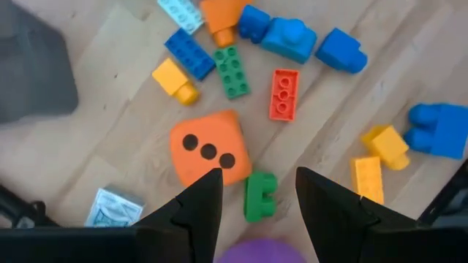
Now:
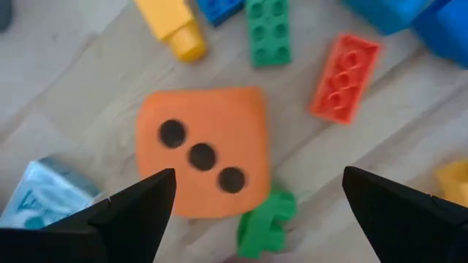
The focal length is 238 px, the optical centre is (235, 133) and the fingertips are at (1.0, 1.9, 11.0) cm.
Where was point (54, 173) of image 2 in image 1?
[114, 195]
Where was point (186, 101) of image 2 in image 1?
[194, 123]
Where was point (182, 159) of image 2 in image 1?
[198, 155]
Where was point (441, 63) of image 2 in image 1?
[340, 72]
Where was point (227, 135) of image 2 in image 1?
[219, 136]
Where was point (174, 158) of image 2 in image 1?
[194, 156]
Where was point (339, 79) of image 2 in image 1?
[281, 95]
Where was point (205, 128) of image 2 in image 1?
[206, 136]
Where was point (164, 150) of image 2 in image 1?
[187, 152]
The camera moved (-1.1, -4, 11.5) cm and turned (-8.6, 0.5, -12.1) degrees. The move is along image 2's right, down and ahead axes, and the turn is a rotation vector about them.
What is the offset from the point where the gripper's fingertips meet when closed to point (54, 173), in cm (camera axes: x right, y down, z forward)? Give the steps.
In image 1: (114, 195)
Lens distortion: small
Corrected for the turn = (114, 195) rotated by (8.6, -0.5, 12.1) degrees = (107, 132)
Parallax in x = 107 - 54 = 53 px
Pixels from centre = 107 - 235 = -128 px
Depth = (focal length · move right - pixels from centre · move ahead) / parallax = (238 · (-1.1) - (-128) · 11.5) / 53 = (-261.8 - (-1472)) / 53 = 1210.2 / 53 = 22.8 cm
Right of the camera ≈ -17.7 cm
Down from the camera ≈ 3.9 cm
Offset = (right, down, depth) - fingertips = (-17.7, 3.9, 22.8) - (1.0, 1.9, 11.0) = (-18.7, 2.0, 11.8) cm
Would the fingertips close on that exact spot? no
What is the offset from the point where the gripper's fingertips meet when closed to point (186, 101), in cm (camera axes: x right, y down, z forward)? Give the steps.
In image 1: (194, 123)
Lens distortion: small
Corrected for the turn = (194, 123) rotated by (8.6, -0.5, 12.1) degrees = (198, 78)
Parallax in y = 78 - 101 = -23 px
Pixels from centre = 78 - 133 = -55 px
Depth = (focal length · move down - pixels from centre · move ahead) / parallax = (238 · (-4) - (-55) · 11.5) / (-23) = (-952 - (-632.5)) / (-23) = -319.5 / (-23) = 13.9 cm
Right of the camera = (x - centre x) · depth / focal length = (186 - 235) · 13.9 / 238 = -2.9 cm
Down from the camera = (y - centre y) · depth / focal length = (101 - 133) · 13.9 / 238 = -1.9 cm
Offset = (right, down, depth) - fingertips = (-2.9, -1.9, 13.9) - (1.0, 1.9, 11.0) = (-3.9, -3.8, 2.9) cm
Would the fingertips close on that exact spot? no
